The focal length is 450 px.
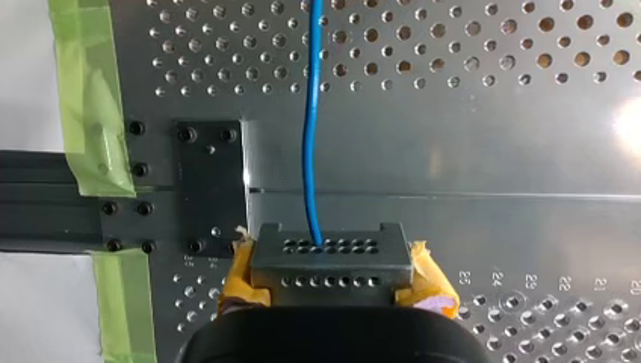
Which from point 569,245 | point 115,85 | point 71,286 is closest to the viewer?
point 569,245

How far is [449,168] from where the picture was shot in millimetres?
288

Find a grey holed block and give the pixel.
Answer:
(331, 256)

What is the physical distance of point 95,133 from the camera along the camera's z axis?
0.338m

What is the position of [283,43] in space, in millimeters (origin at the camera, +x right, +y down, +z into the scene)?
(-25, -99, 297)

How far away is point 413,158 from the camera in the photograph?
292mm

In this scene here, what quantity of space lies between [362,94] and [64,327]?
316mm

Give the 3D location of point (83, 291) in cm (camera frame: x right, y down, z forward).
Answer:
(-19.5, 7.9, 37.5)

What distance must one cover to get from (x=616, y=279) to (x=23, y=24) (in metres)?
0.444

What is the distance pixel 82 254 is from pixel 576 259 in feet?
1.180

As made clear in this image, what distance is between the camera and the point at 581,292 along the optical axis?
0.934 ft

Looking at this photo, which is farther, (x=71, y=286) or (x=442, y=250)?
(x=71, y=286)

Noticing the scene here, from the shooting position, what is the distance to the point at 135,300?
362mm

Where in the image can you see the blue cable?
[309,136]

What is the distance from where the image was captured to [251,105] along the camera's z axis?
31.0cm

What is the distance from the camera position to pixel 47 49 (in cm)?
33.8

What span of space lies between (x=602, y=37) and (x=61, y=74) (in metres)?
0.359

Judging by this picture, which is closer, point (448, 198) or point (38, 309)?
point (448, 198)

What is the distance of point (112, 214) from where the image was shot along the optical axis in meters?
0.350
